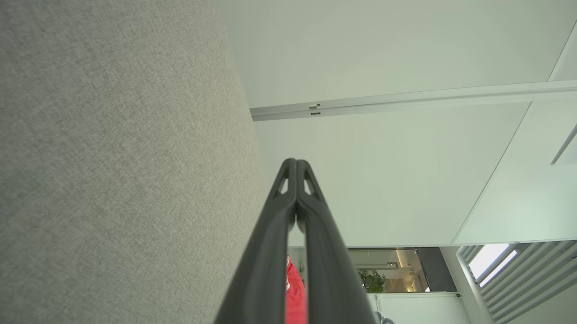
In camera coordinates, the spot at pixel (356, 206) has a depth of 1.060 m.
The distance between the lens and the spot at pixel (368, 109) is 0.743 m.
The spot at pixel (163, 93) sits 0.185 m from the camera.
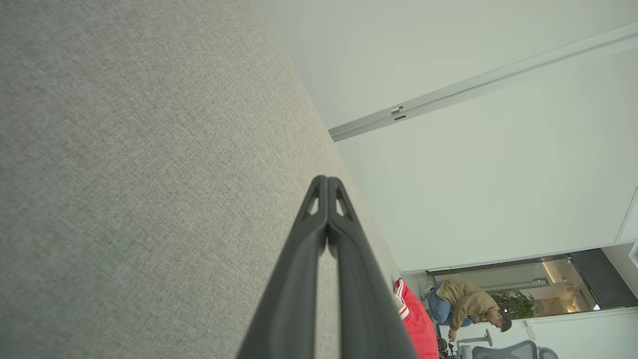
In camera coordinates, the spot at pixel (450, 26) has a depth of 0.576 m.
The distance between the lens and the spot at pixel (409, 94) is 0.698 m.
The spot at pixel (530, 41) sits 0.568 m from the camera.
